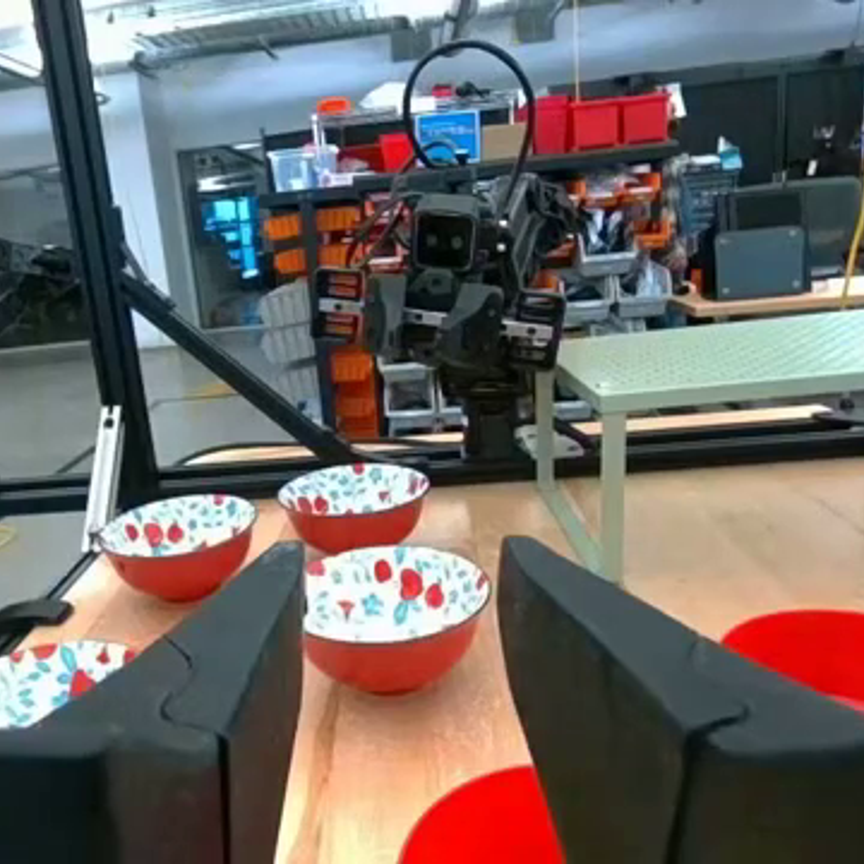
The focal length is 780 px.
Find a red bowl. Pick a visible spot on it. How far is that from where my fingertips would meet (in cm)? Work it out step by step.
Where the fingertips would meet: at (394, 569), depth ~ 10.9 cm
Red bowl: at (190, 524), depth ~ 63.2 cm
Ahead = object depth - fingertip depth = 63.2 - 10.9 = 52.3 cm
Right of the fingertips ~ -11.5 cm
Down from the fingertips ~ 5.2 cm
Straight-line distance = sqrt(ahead**2 + right**2 + down**2) = sqrt(52.3**2 + (-11.5)**2 + 5.2**2) = 53.8 cm
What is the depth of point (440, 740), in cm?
38.9
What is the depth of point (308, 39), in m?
4.62
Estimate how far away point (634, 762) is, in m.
0.07
